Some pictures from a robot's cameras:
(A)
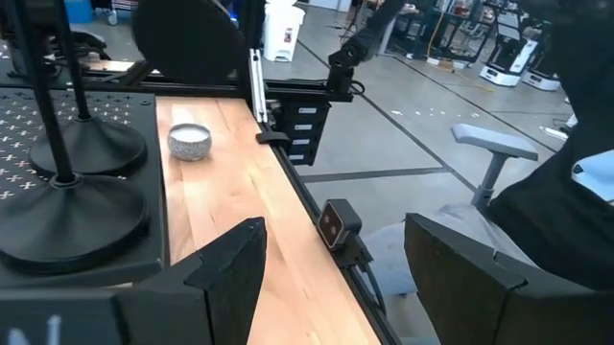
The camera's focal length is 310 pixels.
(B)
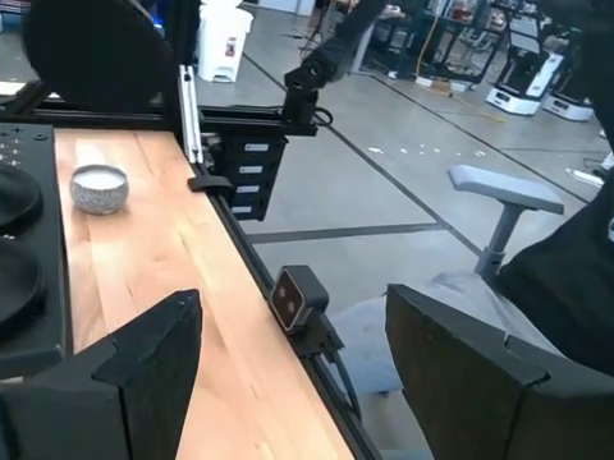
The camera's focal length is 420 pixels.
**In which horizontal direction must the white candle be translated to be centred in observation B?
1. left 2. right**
2. right

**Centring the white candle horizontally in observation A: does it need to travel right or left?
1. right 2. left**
1. right

